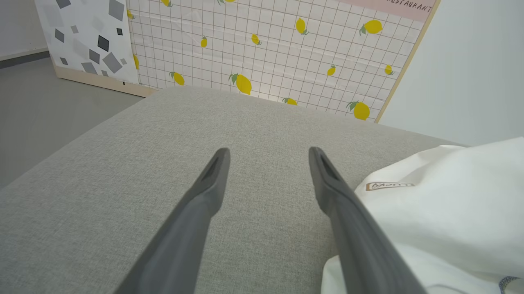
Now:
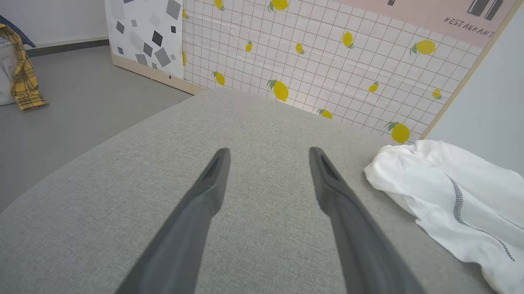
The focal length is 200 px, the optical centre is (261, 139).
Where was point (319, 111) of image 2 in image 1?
[284, 99]
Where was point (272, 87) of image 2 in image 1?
[234, 81]
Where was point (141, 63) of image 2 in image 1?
[89, 71]
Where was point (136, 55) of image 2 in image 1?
[83, 64]
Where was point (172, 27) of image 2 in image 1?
[118, 29]
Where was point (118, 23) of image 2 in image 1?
[57, 31]
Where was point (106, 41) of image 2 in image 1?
[46, 52]
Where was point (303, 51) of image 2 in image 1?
[259, 42]
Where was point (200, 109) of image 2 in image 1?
[153, 110]
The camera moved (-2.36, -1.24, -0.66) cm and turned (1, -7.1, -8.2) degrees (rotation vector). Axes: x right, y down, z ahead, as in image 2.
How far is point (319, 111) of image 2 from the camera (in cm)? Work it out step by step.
In image 1: (284, 99)
Lens distortion: small
Corrected for the turn = (284, 99) rotated by (-1, 7.1, 8.2) degrees = (315, 107)
Parallax in x = 315 − 319 = -4 px, too small to triangulate
Depth by eye ≈ 96.7 cm
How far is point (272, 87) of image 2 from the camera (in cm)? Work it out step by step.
In image 1: (234, 81)
Lens distortion: small
Corrected for the turn = (234, 81) rotated by (-1, 7.1, 8.2) degrees = (267, 84)
Parallax in x = 267 − 272 = -5 px, too small to triangulate
Depth by eye ≈ 99.7 cm
